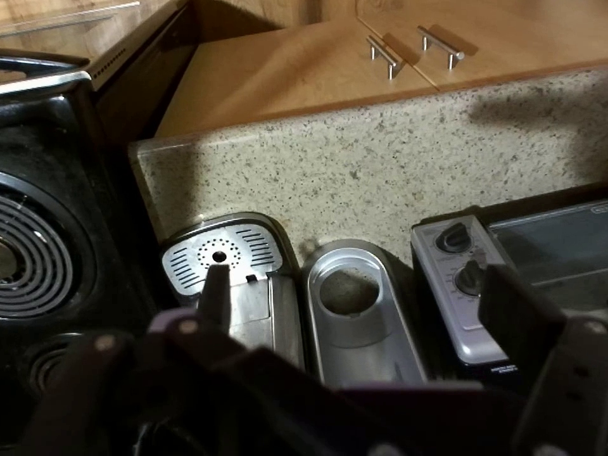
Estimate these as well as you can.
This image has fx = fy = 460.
The camera sees the spot at pixel 577,246 at a depth of 62 centimetres.
Looking at the spot at pixel 399,304 and the spot at pixel 144,365, the one further back is the spot at pixel 399,304.
Taking depth into account, the spot at pixel 199,77 and the spot at pixel 468,146 are 56 centimetres apart.
